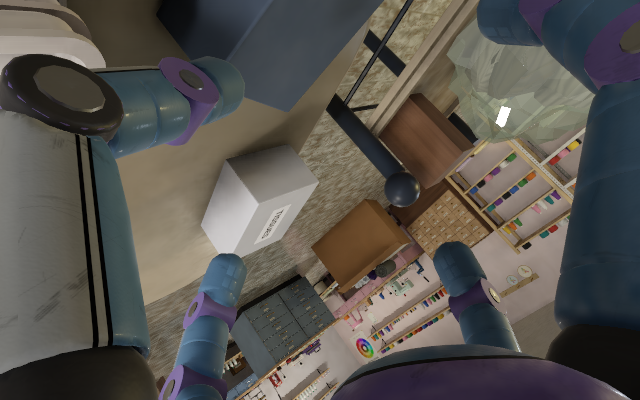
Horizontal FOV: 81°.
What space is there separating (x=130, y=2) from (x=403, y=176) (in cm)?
41.9

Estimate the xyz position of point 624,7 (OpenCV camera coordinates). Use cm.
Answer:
(6.2, -3.9, 7.6)

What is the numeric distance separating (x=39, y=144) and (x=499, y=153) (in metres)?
5.234

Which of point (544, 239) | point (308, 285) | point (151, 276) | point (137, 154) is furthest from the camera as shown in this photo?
point (308, 285)

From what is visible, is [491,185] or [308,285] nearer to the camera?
[491,185]

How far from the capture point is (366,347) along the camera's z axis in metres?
7.383

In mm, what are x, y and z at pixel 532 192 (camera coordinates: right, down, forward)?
(2600, -92, 4589)

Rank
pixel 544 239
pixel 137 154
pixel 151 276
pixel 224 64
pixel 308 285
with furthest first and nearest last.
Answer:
1. pixel 308 285
2. pixel 544 239
3. pixel 151 276
4. pixel 137 154
5. pixel 224 64

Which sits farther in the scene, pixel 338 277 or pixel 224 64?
pixel 338 277

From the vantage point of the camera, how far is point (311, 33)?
0.244 meters

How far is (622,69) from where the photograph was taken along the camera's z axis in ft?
0.224

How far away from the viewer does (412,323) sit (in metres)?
6.429

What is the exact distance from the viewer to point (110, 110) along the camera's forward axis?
8.2 cm

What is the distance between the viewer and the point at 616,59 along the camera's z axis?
0.071m

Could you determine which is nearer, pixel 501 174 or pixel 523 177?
pixel 523 177

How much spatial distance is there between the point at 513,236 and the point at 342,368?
4344mm

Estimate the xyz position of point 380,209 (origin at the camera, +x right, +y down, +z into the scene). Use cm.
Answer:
(74.4, 11.7, 461.1)

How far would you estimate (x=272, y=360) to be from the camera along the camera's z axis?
454.1 cm

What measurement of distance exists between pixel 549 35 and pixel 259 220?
387 mm

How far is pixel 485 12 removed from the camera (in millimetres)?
123

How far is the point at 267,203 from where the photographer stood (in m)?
0.426

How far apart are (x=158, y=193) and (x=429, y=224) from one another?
520.6cm

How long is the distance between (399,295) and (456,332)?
1057 millimetres
